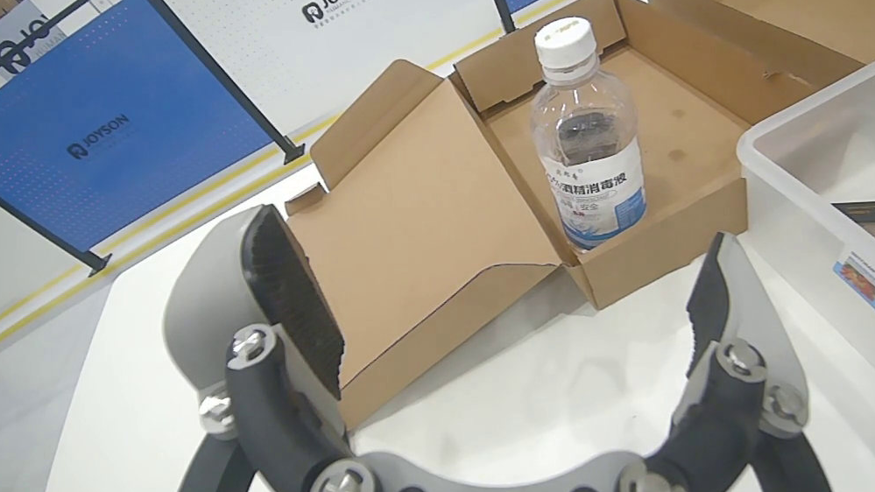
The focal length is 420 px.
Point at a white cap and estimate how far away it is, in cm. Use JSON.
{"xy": [566, 44], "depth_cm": 21.0}
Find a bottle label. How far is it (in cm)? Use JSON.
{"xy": [601, 198], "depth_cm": 26.8}
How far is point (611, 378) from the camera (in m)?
0.276
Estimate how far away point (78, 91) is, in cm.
199.5
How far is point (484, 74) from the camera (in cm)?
49.0
